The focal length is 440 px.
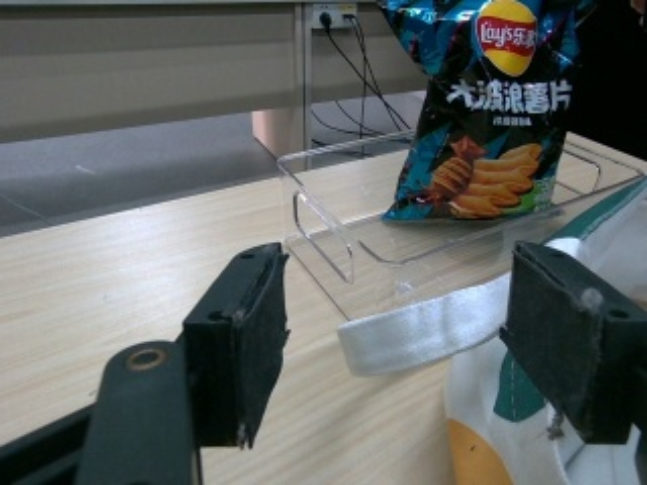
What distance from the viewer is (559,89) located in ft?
1.061

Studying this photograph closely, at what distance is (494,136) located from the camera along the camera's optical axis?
32.4 centimetres

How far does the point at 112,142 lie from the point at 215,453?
2195 millimetres

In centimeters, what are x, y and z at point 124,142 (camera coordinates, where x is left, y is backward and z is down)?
(92.6, -214.3, -46.9)

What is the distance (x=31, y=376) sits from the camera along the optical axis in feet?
0.896

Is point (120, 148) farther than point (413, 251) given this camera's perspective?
Yes

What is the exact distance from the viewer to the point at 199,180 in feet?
6.110

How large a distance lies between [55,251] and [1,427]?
16.3 cm

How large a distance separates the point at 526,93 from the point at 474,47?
0.053 metres

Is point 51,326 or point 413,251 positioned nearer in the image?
point 51,326

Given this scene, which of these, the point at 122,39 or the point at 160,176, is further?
the point at 160,176

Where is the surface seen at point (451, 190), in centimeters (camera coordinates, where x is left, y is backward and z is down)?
(-10.7, -35.8, -4.3)

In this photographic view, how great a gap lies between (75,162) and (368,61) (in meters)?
1.307

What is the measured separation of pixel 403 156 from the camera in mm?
415

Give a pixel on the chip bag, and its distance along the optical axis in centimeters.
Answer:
(486, 112), 31.7 centimeters

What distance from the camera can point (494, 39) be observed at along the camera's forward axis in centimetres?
30.9

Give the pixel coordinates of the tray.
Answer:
[340, 243]

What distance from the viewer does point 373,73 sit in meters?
1.693

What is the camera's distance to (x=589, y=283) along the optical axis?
3.08 inches
